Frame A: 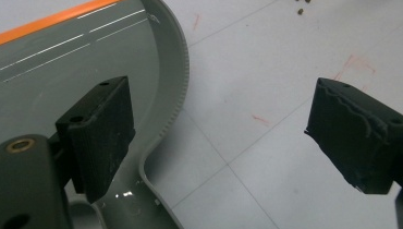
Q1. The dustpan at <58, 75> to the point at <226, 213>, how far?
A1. 15.0 cm

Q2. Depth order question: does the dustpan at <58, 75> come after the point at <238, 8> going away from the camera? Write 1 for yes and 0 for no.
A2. 0

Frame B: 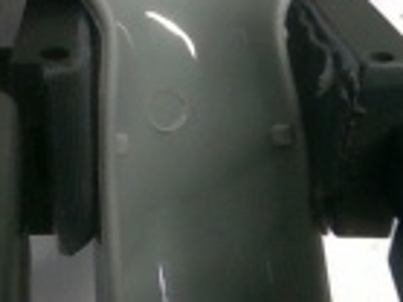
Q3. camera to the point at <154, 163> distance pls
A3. 9.1 cm

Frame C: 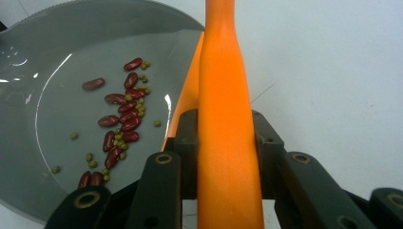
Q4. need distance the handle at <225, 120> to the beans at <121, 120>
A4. 10.2 cm

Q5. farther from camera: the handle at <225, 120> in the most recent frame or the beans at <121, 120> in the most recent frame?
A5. the beans

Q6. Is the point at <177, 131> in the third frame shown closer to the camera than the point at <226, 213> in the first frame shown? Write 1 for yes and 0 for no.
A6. 1

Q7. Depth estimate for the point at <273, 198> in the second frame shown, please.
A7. 9.3 cm

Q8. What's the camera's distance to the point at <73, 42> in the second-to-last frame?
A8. 8.3 cm

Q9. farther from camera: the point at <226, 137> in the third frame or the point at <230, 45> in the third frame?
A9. the point at <230, 45> in the third frame

